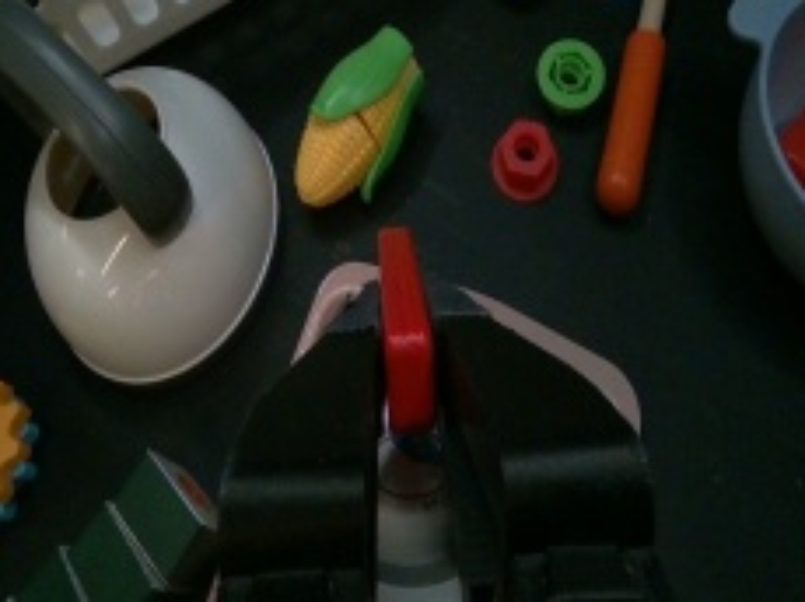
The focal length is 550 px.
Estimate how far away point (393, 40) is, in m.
0.274
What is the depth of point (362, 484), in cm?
7.1
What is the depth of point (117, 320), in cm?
23.6
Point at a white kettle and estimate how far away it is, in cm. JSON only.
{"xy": [145, 285], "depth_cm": 23.2}
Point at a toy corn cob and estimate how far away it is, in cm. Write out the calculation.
Position in the image: (358, 120)
Opposite edges: (313, 102), (401, 136)
Span in pixels = √((401 − 313)² + (136 − 102)²) = 94 px
True span ≈ 4.5 cm
Distance from the camera = focal length × true span ÷ span in pixels = 550 × 4.5 ÷ 94 = 26.3 cm
